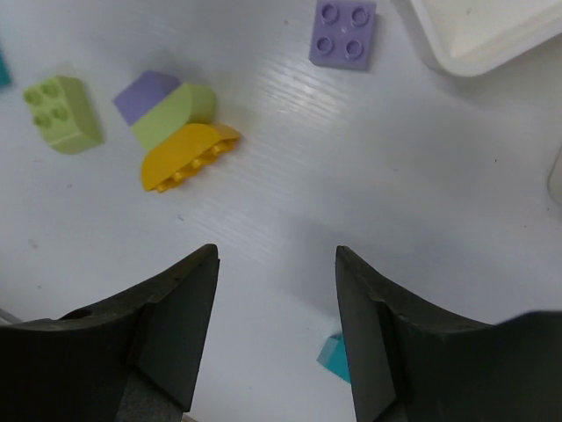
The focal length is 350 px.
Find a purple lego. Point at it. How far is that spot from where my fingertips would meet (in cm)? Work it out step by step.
Where the fingertips would meet: at (275, 252), depth ≈ 14.9 cm
Purple lego: at (344, 24), depth ≈ 18.3 cm
Ahead = object depth − fingertip depth = 18.3 − 14.9 = 3.4 cm
Right of the fingertips ≈ 3.6 cm
Down from the fingertips ≈ -11.7 cm
Distance = √(ahead² + right² + down²) = √(3.4² + 3.6² + (-11.7)²) = 12.7 cm
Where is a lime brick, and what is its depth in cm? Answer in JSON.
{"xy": [57, 103], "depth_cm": 23.0}
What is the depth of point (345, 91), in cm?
20.8
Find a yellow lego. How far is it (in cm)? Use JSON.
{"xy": [196, 145], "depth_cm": 20.4}
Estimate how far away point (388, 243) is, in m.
0.225
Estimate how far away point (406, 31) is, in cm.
19.3
